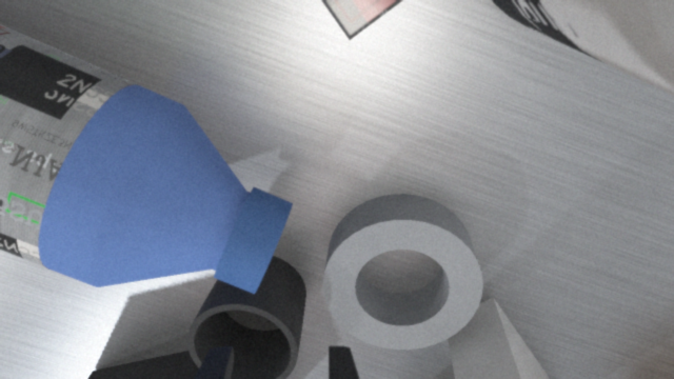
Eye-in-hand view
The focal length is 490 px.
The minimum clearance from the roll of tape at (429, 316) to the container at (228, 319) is 1 centimeter.
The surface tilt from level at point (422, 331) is 0°.
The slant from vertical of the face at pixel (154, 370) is 0°.
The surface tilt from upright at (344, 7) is 90°.
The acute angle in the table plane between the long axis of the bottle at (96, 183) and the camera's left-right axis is 24°.
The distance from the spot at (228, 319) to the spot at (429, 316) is 8 centimeters.
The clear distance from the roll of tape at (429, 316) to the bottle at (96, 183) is 2 centimeters.
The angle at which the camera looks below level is 64°.
